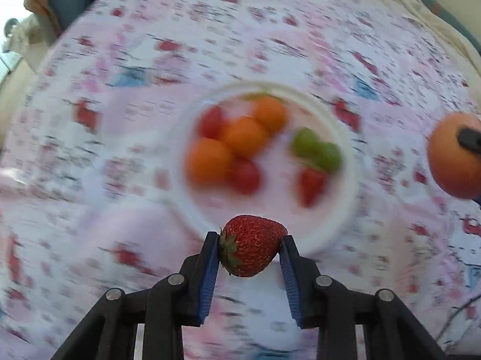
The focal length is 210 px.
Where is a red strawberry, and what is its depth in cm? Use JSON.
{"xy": [250, 239], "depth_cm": 11.3}
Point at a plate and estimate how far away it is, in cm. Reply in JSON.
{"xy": [206, 208], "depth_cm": 18.5}
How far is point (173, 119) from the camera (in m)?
0.209
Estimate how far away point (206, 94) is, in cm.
21.2
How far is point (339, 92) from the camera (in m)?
0.247
